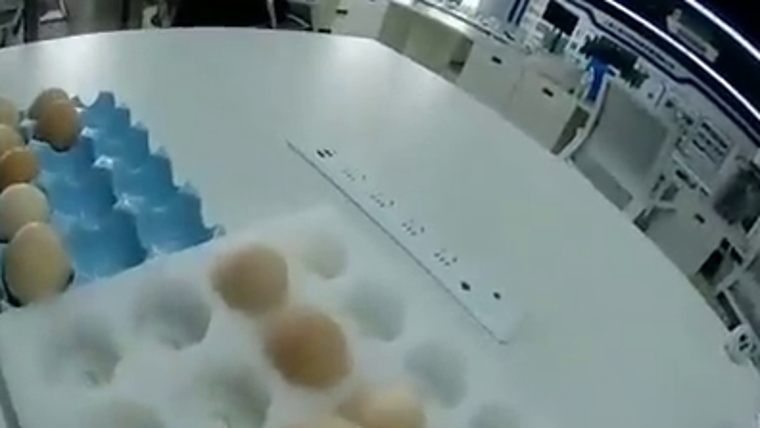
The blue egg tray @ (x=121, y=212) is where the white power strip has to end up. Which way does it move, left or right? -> left
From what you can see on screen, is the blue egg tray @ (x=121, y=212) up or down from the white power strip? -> up
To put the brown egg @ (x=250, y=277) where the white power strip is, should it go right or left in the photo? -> right
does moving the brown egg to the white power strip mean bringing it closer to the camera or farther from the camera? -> farther
